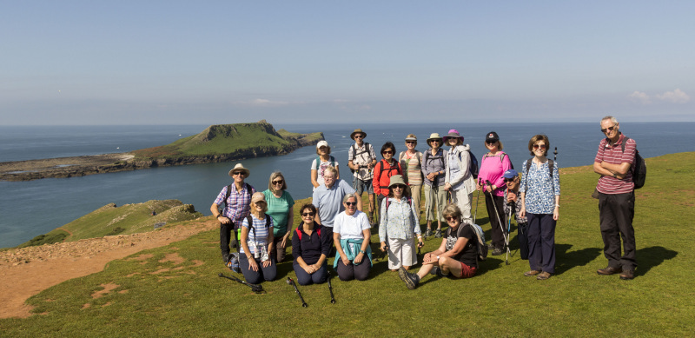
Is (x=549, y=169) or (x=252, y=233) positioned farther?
(x=252, y=233)

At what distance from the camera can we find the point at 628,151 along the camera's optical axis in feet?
20.4

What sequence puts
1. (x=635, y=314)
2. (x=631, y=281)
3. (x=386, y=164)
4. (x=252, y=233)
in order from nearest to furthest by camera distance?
(x=635, y=314), (x=631, y=281), (x=252, y=233), (x=386, y=164)

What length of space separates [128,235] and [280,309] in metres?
12.4

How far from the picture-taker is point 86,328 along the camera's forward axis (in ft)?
20.8

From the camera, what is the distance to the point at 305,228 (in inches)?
317

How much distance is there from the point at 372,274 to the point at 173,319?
160 inches

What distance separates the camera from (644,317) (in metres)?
5.35

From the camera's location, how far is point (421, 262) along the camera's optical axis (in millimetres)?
8828

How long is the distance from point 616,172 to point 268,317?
657 centimetres

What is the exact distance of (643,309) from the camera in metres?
5.58

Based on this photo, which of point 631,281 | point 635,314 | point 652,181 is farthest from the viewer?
point 652,181

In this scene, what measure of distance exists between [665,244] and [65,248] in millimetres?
18797

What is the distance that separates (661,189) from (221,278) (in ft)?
61.4

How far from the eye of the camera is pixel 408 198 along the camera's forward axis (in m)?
8.22

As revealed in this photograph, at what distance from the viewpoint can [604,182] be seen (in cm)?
671

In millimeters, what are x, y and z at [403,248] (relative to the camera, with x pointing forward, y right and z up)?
(8148, 1248, -1761)

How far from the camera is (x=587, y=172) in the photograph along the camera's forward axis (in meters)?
24.0

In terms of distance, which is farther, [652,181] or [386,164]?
[652,181]

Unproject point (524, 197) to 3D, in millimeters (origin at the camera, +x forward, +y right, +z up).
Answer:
(7328, 3542, -574)

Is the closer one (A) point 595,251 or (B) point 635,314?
(B) point 635,314

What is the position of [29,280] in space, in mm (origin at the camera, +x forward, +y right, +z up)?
(9750, -8487, -2964)

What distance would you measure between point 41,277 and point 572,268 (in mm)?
13309
